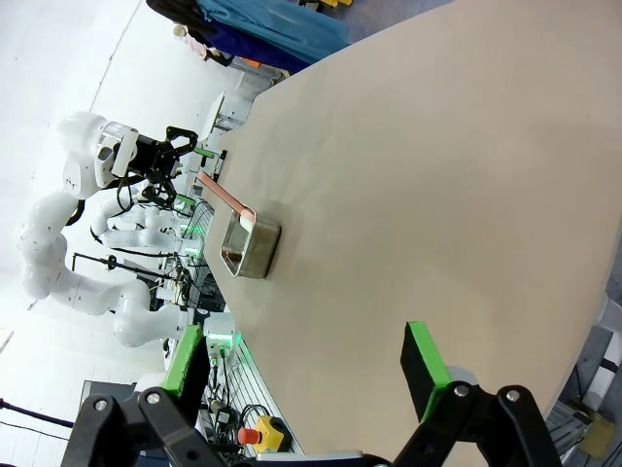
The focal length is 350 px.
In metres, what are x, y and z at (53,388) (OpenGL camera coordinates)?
(-2.801, -1.606, -2.845)

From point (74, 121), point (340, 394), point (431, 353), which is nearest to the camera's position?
point (431, 353)

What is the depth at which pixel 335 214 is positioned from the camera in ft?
1.58

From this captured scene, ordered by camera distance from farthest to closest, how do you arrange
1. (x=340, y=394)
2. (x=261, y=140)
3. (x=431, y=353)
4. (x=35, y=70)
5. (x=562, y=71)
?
(x=35, y=70)
(x=261, y=140)
(x=340, y=394)
(x=562, y=71)
(x=431, y=353)

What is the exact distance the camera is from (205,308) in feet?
7.18

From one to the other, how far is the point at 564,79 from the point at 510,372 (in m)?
0.23

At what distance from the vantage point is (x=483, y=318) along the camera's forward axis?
244 mm

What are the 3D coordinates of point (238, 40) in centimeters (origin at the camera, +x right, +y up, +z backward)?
(-50.2, 136.2, -210.4)

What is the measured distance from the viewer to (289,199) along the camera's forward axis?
2.101ft

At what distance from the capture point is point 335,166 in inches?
20.39

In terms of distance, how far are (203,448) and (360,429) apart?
0.982ft

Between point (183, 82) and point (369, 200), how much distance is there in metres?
5.15

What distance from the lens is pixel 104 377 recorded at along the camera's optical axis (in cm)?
342.1

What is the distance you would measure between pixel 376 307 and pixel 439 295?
84mm

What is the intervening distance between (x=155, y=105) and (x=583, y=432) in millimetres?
5449

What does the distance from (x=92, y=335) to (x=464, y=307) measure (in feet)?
15.93

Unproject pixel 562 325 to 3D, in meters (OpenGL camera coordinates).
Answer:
(0.164, -0.056, -0.186)

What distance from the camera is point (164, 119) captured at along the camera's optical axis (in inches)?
181.18

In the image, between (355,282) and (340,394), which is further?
(355,282)

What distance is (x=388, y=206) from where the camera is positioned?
38.5cm

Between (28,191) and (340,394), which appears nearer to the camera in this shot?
(340,394)

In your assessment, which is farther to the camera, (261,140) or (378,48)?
(261,140)

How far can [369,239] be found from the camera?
399 millimetres
